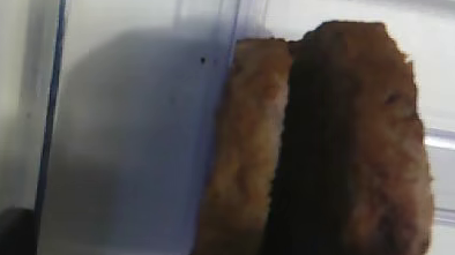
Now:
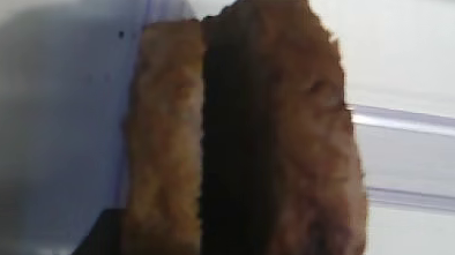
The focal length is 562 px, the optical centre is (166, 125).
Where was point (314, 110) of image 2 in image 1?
[389, 119]
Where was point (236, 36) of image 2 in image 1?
[315, 55]
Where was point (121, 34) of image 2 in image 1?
[203, 60]
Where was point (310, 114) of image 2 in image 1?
[385, 118]
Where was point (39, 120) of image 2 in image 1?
[128, 136]
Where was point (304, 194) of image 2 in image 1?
[380, 186]
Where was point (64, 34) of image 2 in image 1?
[153, 59]
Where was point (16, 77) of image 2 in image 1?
[110, 97]
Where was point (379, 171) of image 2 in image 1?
[447, 193]
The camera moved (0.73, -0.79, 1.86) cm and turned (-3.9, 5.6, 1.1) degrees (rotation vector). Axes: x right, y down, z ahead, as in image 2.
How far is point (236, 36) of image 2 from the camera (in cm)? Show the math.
Match in image 1: (315, 55)
Lens distortion: small
Corrected for the turn = (315, 55) rotated by (3.9, -5.6, -1.1) degrees = (257, 15)
Disparity in x = 257 − 236 = 21 px
Pixels from centre = 257 − 166 = 91 px
Depth = (focal length × move right − pixels from centre × move ahead) / disparity = (562 × 0.73 − 91 × 1.86) / 21 = (410.26 − 169.26) / 21 = 241 / 21 = 11.5 cm
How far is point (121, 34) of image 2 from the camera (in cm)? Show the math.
Match in image 1: (203, 60)
Lens distortion: small
Corrected for the turn = (203, 60) rotated by (3.9, -5.6, -1.1) degrees = (146, 21)
Disparity in x = 146 − 121 = 25 px
Pixels from centre = 146 − 166 = -20 px
Depth = (focal length × move right − pixels from centre × move ahead) / disparity = (562 × 0.73 − (-20) × 1.86) / 25 = (410.26 − (-37.2)) / 25 = 447.46 / 25 = 17.9 cm
